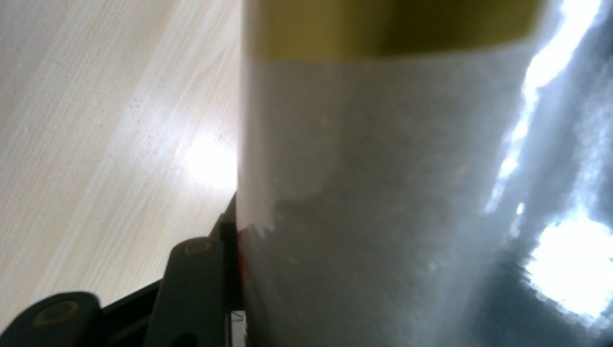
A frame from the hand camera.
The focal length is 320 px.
Relative to the camera, the spot at pixel 112,132 sits at a depth of 0.186 m.
Relative to the camera, the spot at pixel 36,300 sits at a depth of 0.174 m.
The camera sees the spot at pixel 239,41 at a depth of 0.298 m.
Between the spot at pixel 38,286 and the spot at pixel 156,155, the nearer to the camera turns out to be the spot at pixel 38,286.
The spot at pixel 184,61 lies at roughly 0.230 m from the camera.
In camera coordinates, the spot at pixel 178,229 has a depth of 0.305 m.
